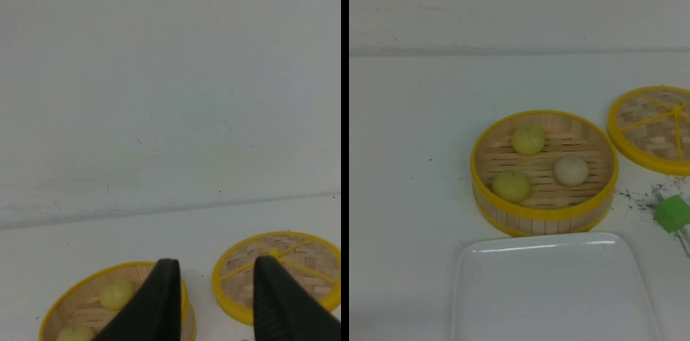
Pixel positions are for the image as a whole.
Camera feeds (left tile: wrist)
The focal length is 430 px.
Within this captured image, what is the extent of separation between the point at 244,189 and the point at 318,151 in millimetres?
182

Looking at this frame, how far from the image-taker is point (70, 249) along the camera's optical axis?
3.228 feet

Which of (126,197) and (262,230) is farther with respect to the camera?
(126,197)

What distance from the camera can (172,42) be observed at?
2.778 ft

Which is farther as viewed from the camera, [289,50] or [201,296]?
[289,50]

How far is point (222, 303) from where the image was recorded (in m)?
0.663

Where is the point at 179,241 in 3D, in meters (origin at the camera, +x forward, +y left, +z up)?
(0.891, -0.018, -0.148)

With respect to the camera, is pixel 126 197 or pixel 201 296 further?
pixel 126 197

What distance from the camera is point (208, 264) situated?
79.0 centimetres

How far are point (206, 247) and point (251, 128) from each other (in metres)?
0.264

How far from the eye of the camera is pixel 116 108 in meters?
0.945

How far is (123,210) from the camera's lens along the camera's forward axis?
3.509 ft

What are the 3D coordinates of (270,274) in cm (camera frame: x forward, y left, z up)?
(10.0, -2.4, -2.5)

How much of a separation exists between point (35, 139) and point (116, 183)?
0.215 metres

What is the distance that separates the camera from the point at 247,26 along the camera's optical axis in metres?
0.796

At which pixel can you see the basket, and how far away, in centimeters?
(74, 293), 72.5 centimeters

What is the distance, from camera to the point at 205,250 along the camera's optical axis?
2.727 feet

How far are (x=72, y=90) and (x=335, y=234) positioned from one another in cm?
61.6
